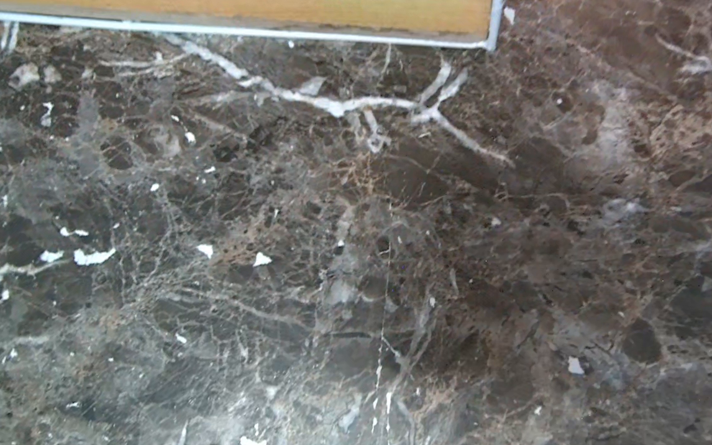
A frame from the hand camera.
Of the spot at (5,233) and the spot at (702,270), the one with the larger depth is the spot at (5,233).
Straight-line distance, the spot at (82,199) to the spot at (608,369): 26 centimetres.
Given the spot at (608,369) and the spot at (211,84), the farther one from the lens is the spot at (211,84).
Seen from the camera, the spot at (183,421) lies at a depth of 20 centimetres.
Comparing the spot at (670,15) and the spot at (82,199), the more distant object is the spot at (82,199).
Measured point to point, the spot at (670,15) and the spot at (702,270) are 11 centimetres apart.
